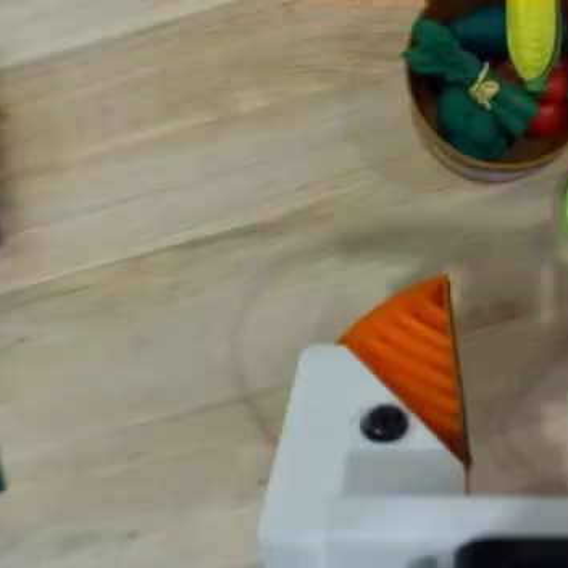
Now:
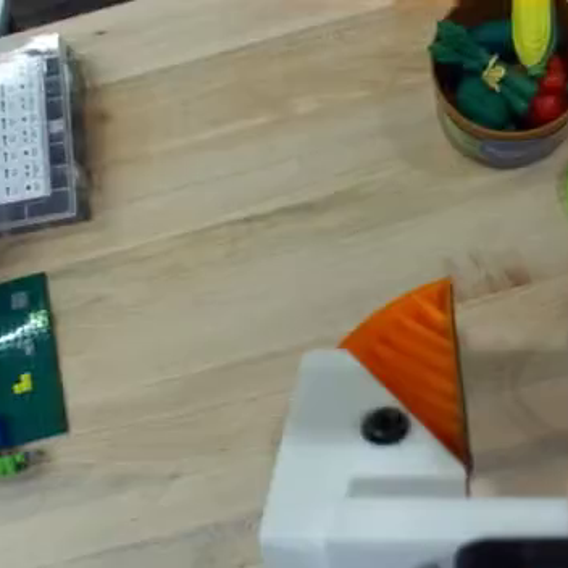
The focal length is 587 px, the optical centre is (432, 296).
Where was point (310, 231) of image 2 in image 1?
[268, 258]
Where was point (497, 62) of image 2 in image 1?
[488, 74]
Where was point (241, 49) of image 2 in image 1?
[168, 23]
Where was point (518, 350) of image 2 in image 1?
[508, 394]
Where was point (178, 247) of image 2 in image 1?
[111, 278]
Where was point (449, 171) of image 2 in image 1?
[428, 184]
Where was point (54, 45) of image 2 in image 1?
out of view
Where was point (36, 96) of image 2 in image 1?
out of view
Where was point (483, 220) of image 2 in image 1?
[468, 243]
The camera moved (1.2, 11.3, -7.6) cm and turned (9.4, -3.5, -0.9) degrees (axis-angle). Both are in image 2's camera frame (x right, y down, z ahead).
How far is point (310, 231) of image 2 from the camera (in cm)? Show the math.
Match in image 1: (268, 258)
Lens distortion: small
Corrected for the turn = (268, 258) rotated by (-9.4, 3.5, 0.9) degrees = (306, 352)
Disparity in y = 352 - 231 = 121 px
Pixels from centre = 352 - 296 = 56 px
Depth = (focal length × move down - pixels from centre × move ahead) / disparity = (587 × 11.3 - 56 × (-7.6)) / 121 = (6633.1 - (-425.6)) / 121 = 7058.7 / 121 = 58.3 cm
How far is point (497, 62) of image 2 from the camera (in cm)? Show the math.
Match in image 1: (488, 74)
Lens distortion: small
Corrected for the turn = (488, 74) rotated by (-9.4, 3.5, 0.9) degrees = (524, 178)
Disparity in y = 178 - 62 = 116 px
Pixels from centre = 178 - 296 = -118 px
Depth = (focal length × move down - pixels from centre × move ahead) / disparity = (587 × 11.3 - (-118) × (-7.6)) / 116 = (6633.1 - 896.8) / 116 = 5736.3 / 116 = 49.5 cm
